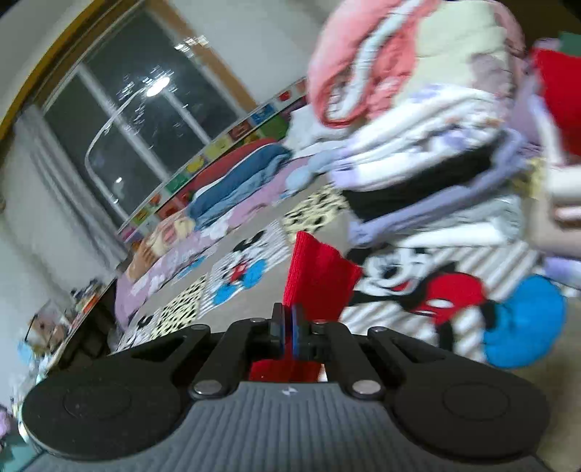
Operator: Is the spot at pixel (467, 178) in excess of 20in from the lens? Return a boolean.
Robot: False
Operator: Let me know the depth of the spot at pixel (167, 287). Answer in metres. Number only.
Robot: 1.151
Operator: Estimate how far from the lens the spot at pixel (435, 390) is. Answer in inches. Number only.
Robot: 2.1
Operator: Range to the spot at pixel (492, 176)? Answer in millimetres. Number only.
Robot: 226
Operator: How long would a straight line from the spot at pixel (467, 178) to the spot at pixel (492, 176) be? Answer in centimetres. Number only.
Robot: 3.1
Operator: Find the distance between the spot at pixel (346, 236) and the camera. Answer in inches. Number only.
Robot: 19.5
